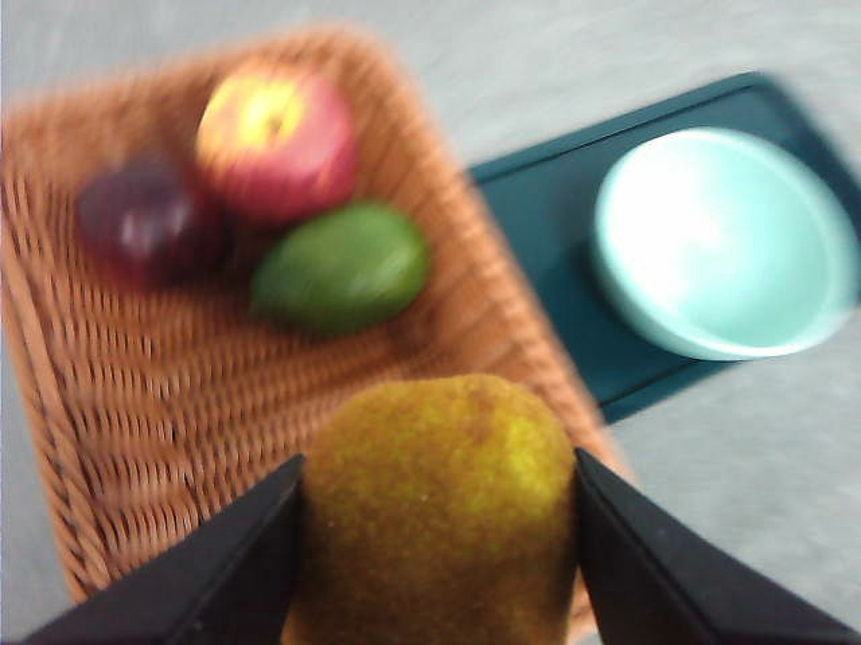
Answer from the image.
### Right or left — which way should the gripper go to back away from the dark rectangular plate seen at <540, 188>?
left

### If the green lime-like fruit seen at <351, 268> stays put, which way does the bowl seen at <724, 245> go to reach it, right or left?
left

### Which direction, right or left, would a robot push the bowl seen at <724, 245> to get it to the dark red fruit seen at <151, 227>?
left

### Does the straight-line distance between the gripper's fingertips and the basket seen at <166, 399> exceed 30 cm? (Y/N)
N

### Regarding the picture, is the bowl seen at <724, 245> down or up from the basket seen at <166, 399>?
up

